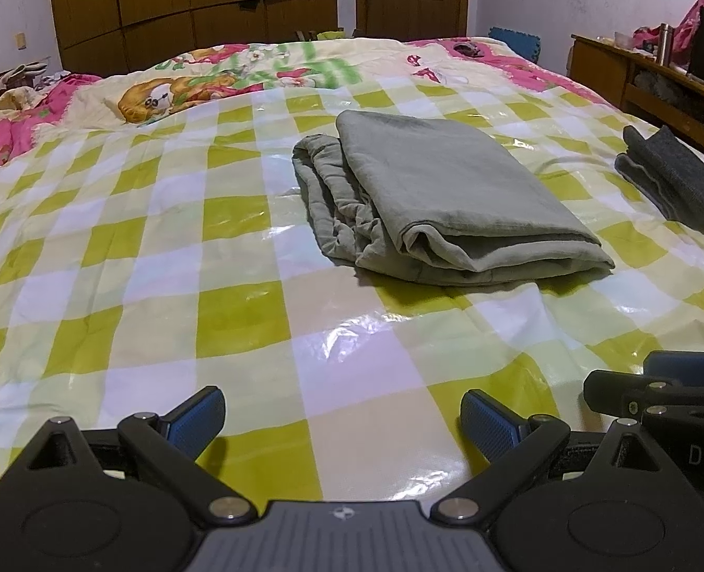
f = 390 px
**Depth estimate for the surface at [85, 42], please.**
152.5 cm

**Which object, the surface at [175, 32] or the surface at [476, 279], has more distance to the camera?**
The surface at [175, 32]

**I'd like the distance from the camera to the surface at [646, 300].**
22.6 cm

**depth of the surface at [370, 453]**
14.8 cm

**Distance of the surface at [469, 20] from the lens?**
253.3 cm

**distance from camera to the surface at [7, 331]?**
20.9 cm

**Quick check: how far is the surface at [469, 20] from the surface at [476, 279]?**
326.2 cm

